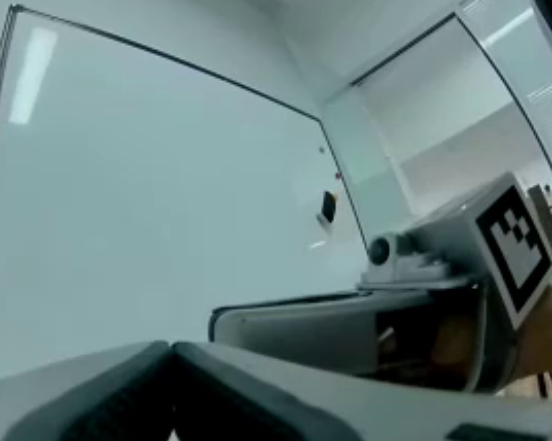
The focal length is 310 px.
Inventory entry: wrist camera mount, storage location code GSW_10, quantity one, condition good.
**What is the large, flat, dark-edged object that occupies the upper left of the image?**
It is a whiteboard.

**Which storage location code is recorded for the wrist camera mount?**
GSW_10

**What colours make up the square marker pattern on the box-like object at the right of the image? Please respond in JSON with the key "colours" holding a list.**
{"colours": ["black", "white"]}

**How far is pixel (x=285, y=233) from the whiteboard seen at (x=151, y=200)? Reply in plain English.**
The estimated distance from the whiteboard seen at (x=151, y=200) to pixel (x=285, y=233) is 352 millimetres.

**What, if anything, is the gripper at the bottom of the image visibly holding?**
The gripper does not appear to be holding anything.

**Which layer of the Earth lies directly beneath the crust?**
The mantle lies directly beneath the Earth's crust.

